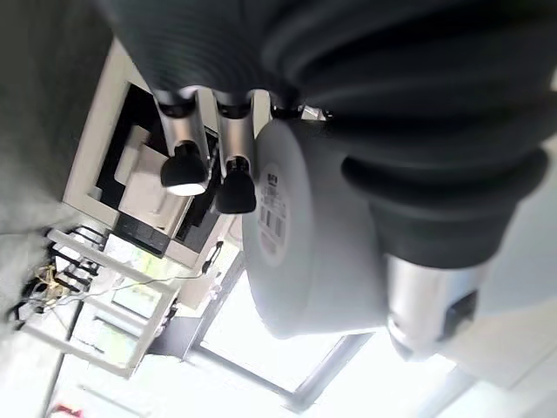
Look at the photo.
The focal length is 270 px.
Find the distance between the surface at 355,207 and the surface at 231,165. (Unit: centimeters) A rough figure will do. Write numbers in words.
Six centimetres
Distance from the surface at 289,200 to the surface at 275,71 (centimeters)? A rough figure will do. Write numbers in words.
Four centimetres
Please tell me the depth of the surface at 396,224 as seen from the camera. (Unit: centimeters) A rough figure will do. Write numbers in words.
Seven centimetres
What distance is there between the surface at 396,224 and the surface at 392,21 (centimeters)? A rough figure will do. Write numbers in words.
Four centimetres
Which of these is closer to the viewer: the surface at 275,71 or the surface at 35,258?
The surface at 275,71
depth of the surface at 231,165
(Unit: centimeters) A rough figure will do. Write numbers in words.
Twelve centimetres
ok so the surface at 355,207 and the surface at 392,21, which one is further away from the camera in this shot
The surface at 355,207
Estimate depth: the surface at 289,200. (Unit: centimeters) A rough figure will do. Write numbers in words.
Nine centimetres
